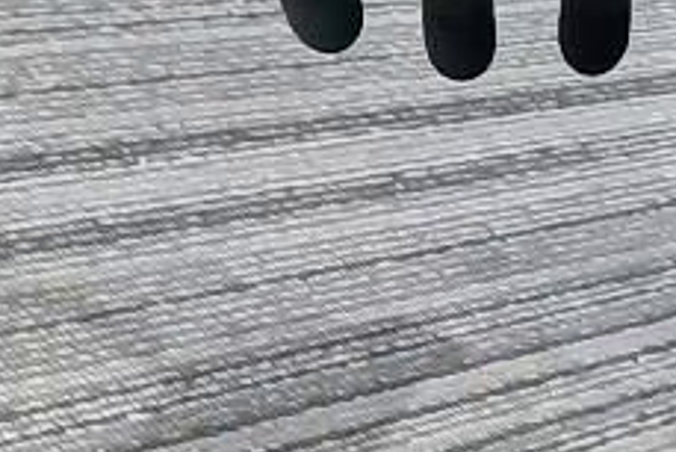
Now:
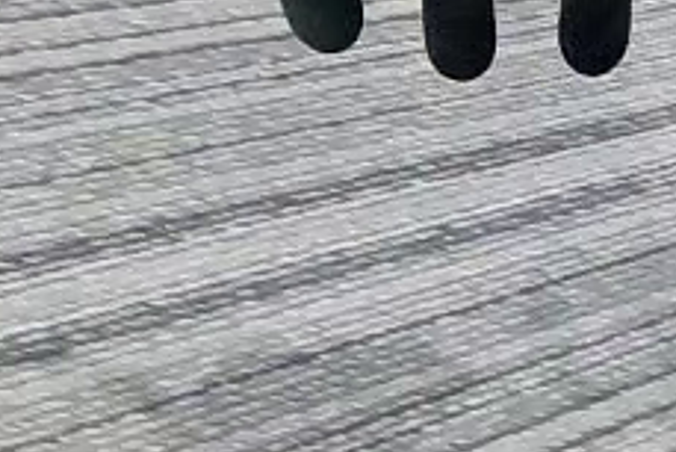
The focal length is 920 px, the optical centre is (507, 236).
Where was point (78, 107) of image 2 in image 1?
[49, 27]
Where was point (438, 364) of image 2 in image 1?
[373, 305]
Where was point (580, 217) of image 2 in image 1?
[532, 178]
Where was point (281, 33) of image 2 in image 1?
out of view
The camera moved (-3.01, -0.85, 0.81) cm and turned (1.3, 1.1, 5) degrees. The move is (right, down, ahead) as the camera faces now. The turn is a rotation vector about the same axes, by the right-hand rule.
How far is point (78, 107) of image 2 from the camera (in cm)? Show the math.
In image 1: (49, 27)
Lens distortion: small
Without the rotation = (49, 27) rotated by (-1.3, -1.1, -5) degrees = (13, 88)
Parallax in x = 13 - 78 = -65 px
Pixels from centre = 13 - 507 = -494 px
Depth = (focal length * move right - pixels from centre * move ahead) / parallax = (920 * (-3.01) - (-494) * 0.81) / (-65) = (-2769.2 - (-400.14)) / (-65) = -2369.06 / (-65) = 36.4 cm
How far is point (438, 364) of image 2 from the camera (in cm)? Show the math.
In image 1: (373, 305)
Lens distortion: small
Without the rotation = (373, 305) rotated by (-1.3, -1.1, -5) degrees = (362, 338)
Parallax in x = 362 - 438 = -76 px
Pixels from centre = 362 - 507 = -145 px
Depth = (focal length * move right - pixels from centre * move ahead) / parallax = (920 * (-3.01) - (-145) * 0.81) / (-76) = (-2769.2 - (-117.45)) / (-76) = -2651.75 / (-76) = 34.9 cm
